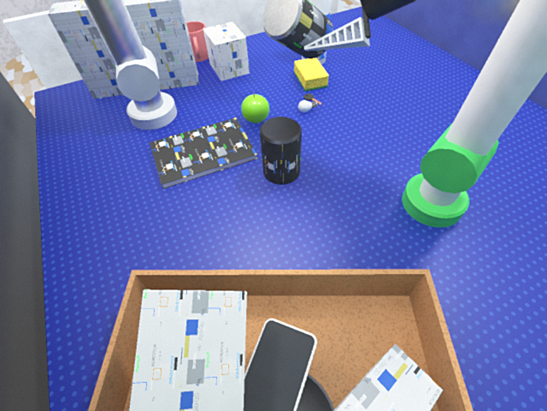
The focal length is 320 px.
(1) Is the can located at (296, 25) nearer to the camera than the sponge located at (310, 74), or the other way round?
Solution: the can
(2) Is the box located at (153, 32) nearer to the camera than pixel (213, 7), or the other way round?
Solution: the box located at (153, 32)
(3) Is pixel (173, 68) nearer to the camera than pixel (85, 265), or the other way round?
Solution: pixel (85, 265)
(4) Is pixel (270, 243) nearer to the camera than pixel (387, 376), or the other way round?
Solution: pixel (387, 376)
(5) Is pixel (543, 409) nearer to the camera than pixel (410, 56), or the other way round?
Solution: pixel (543, 409)
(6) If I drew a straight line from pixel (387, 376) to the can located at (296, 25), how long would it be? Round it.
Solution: 0.48 metres
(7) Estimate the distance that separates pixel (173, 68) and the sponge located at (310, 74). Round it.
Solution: 0.35 metres
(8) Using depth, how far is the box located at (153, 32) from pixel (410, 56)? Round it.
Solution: 0.68 metres
